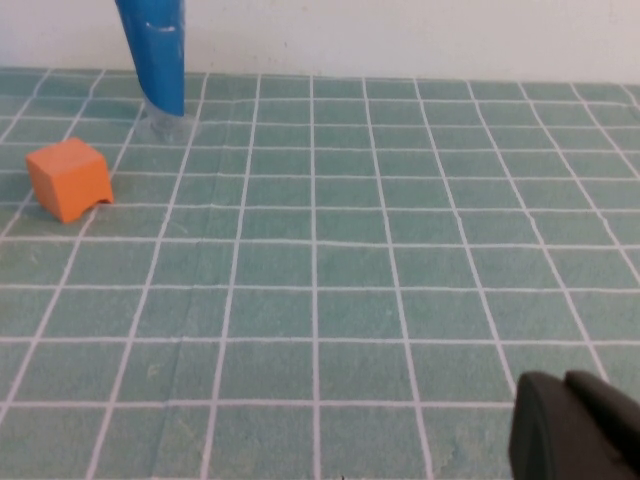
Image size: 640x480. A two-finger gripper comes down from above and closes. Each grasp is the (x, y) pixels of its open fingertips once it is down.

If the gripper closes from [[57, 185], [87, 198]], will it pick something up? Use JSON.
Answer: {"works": false, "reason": "too_narrow"}

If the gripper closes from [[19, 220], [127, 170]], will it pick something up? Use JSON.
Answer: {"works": true}

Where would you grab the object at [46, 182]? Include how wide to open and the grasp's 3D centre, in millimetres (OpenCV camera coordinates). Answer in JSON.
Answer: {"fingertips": [[28, 228], [112, 161]], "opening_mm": 86, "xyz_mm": [-159, -38, 404]}

